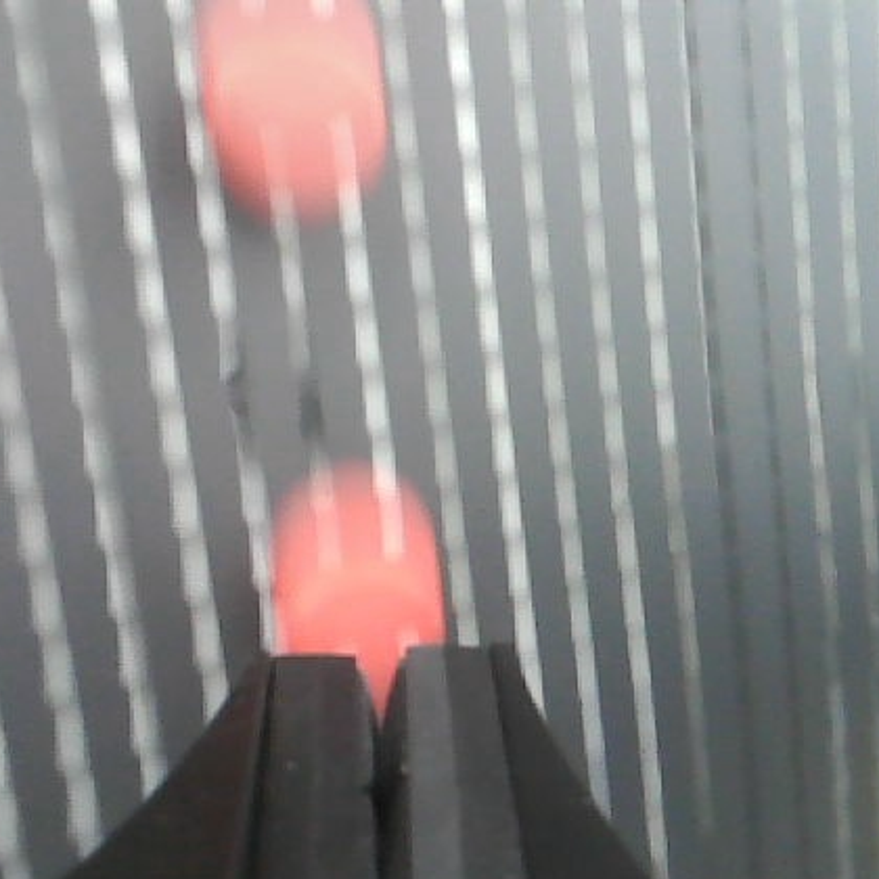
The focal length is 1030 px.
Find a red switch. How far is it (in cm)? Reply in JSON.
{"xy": [291, 68], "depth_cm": 20.4}
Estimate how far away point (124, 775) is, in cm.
22.9
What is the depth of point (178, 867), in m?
0.07
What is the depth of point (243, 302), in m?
0.23
